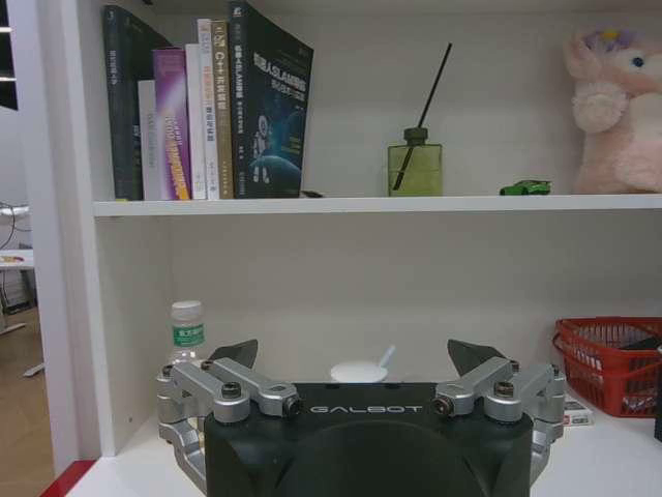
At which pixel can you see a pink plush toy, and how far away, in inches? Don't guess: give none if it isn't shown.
column 620, row 98, 23.1 inches

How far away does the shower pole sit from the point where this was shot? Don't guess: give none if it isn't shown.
none

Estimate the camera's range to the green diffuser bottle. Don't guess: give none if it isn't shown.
27.1 inches

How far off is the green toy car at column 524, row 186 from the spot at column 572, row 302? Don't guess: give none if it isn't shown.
12.6 inches

